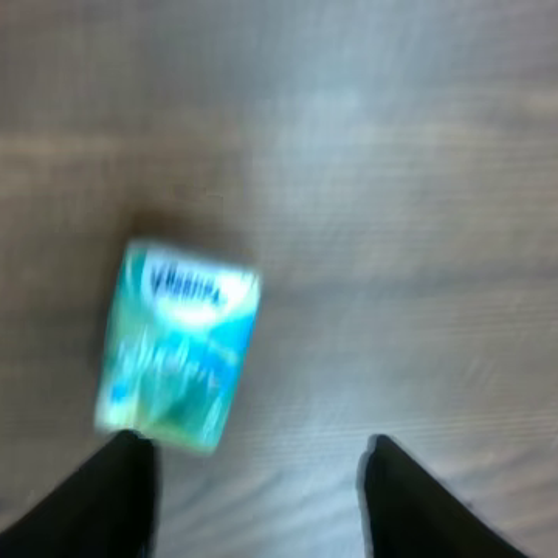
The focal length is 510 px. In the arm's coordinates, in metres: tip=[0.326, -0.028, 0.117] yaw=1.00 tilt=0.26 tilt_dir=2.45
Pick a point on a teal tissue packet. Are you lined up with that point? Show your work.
Teal tissue packet: pixel (185, 304)
Spot straight below the gripper: (243, 320)
Error right in the image ≈ -0.022 m
Error up in the image ≈ 0.006 m
Image right, in the arm's axes = (cos(yaw), sin(yaw)) = (cos(1.00), sin(1.00)) = (0.540, 0.841)
Image up, in the arm's axes = (-sin(yaw), cos(yaw)) = (-0.841, 0.540)
Move = error right * image right + error up * image up = -0.022 * (0.540, 0.841) + 0.006 * (-0.841, 0.540) = (-0.017, -0.015) m
Goal = tip + move = (0.326, -0.028) + (-0.017, -0.015) = (0.309, -0.043) m
Distance to move = sqrt((-0.017)^2 + (-0.015)^2) = 0.023 m
Lined up (within 0.02 m)? 0.023 >= 0.02, so no
